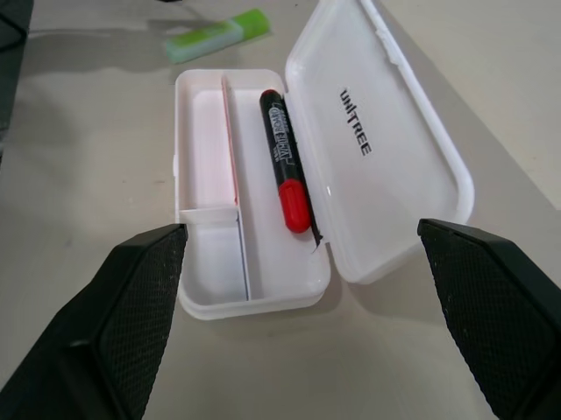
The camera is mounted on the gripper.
> So how far away from us is pixel 276,336 in this picture (millimeters)?
Roughly 186 mm from the viewpoint.
> From this vantage point, how far off is pixel 523,320 (millimeters)?
61 mm.
> Is the camera closer to pixel 526,336 than to pixel 227,266? Reply YES or NO.
YES
